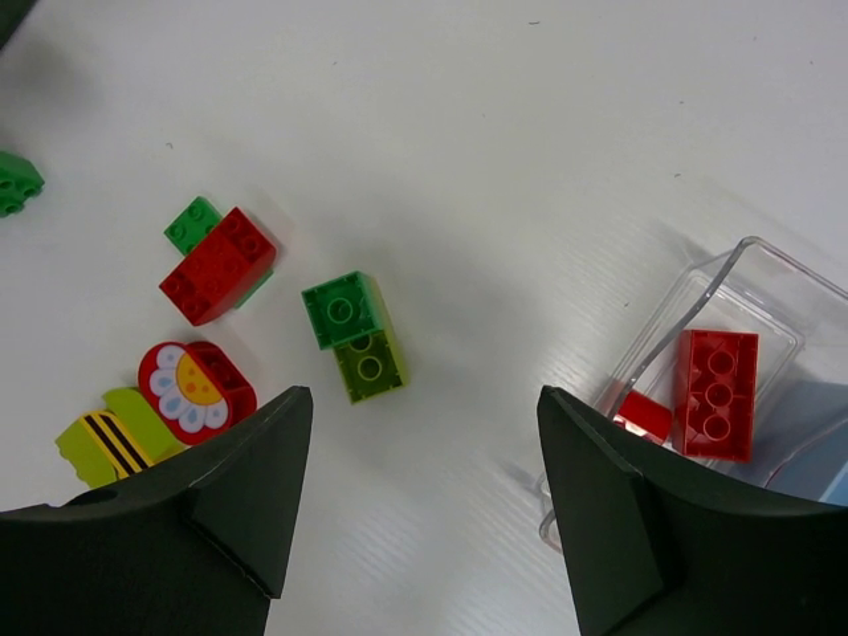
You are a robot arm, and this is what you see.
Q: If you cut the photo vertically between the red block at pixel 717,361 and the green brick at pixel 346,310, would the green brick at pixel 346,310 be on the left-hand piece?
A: Yes.
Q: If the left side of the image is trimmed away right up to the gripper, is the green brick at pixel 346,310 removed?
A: Yes.
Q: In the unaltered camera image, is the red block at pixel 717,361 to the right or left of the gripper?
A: Right.
